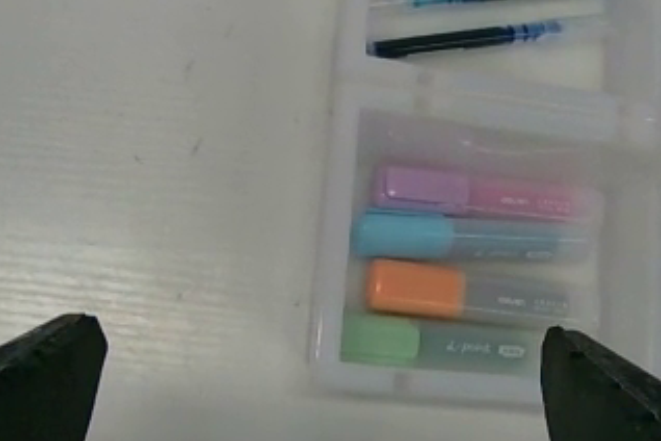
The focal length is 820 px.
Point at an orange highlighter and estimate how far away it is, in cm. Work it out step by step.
Location: (402, 288)
Edge pixels: (477, 322), (482, 272)
Span in the image = √((482 - 477)² + (322 - 272)²) = 50 px
Physical span ≈ 2.4 cm
Distance = focal length × physical span / span in the image = 820 × 2.4 / 50 = 39.4 cm
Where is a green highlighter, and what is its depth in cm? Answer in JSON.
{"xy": [375, 340], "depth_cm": 36.6}
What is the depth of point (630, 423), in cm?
10.1
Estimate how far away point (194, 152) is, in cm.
38.1
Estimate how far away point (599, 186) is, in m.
0.394
